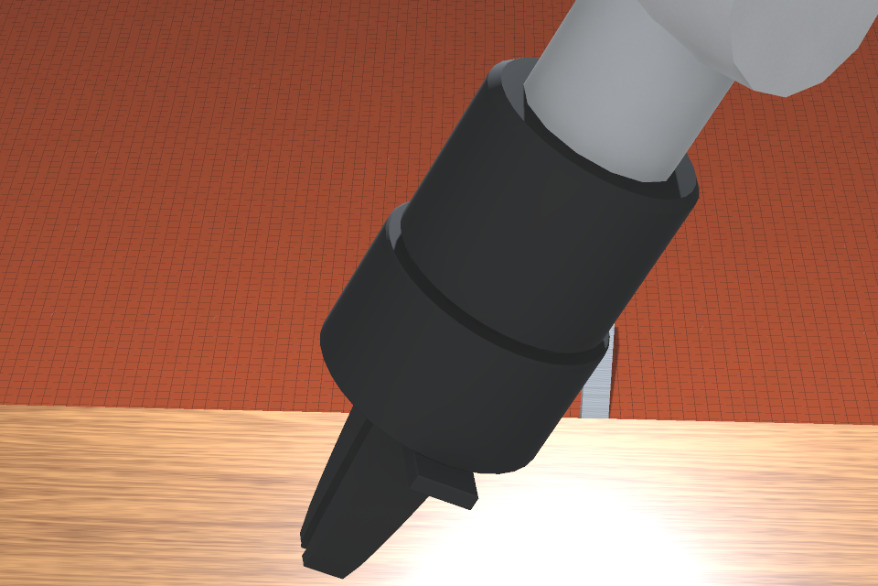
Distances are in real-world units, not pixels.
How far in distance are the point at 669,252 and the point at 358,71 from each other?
64.3cm

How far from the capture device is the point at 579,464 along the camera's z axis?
4.893ft

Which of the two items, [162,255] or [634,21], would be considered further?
[162,255]

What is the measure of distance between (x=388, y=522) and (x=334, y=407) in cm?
210.2

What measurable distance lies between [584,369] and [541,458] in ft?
2.452

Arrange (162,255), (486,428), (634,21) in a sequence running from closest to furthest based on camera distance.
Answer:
(634,21)
(486,428)
(162,255)

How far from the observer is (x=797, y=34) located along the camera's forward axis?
68.8 cm

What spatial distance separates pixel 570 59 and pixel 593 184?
0.124 feet

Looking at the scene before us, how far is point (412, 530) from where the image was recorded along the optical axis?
1.436 meters

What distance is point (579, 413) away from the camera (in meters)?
2.893

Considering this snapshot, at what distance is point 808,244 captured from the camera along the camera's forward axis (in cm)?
321.6

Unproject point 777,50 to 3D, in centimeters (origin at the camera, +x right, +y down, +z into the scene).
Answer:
(9.5, -6.8, 68.5)

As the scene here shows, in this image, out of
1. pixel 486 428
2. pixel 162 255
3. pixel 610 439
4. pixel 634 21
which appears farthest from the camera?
pixel 162 255

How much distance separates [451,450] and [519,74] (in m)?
0.117

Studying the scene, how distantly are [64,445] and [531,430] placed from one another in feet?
2.579

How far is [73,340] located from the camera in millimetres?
3006

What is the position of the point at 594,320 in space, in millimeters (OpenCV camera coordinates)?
(47, 8, 741)

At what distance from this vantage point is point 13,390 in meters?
2.915

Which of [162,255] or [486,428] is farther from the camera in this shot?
[162,255]

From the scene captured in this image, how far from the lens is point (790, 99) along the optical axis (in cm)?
355.0

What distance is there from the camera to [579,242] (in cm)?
71.7

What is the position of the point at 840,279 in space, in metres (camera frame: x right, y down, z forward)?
(0.516, -0.017, 3.146)
